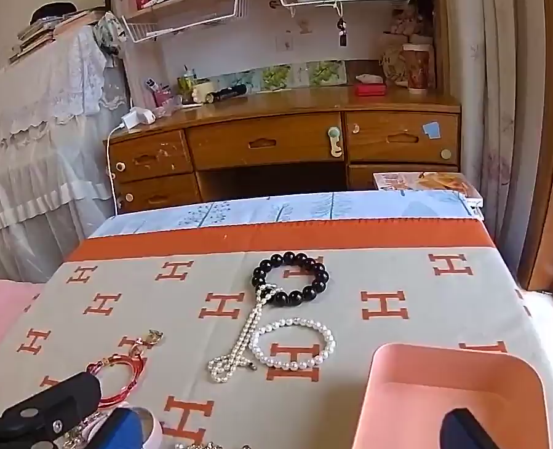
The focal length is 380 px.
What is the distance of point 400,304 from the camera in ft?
1.174

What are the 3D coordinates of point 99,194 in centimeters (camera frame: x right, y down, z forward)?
(-68.7, -14.5, 136.5)

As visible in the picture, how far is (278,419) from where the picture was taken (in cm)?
26.2

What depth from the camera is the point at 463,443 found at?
0.265 feet

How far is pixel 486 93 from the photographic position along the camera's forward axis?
88.1 centimetres

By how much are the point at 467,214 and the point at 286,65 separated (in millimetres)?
1229

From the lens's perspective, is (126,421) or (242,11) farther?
(242,11)

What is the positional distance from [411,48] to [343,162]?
18.01 inches

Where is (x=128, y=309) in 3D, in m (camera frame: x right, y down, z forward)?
(-0.182, 0.097, 0.426)

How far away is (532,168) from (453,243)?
582mm

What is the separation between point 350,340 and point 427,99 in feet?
3.095

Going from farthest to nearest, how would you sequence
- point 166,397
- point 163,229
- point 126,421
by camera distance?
point 163,229
point 166,397
point 126,421

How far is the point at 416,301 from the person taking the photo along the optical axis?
358mm

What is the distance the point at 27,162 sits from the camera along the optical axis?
1.266m

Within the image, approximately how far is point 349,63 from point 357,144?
58.2 centimetres

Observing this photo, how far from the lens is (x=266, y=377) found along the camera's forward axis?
0.992ft

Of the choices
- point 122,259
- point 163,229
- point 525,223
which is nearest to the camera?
point 122,259

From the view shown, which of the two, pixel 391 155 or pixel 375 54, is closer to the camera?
pixel 391 155

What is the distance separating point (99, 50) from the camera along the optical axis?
1.264 metres

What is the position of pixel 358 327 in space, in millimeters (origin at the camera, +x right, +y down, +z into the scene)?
(78, 96, 340)

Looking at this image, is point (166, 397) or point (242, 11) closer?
point (166, 397)

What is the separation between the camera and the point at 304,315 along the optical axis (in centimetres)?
36.9

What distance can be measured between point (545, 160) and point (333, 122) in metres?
0.586
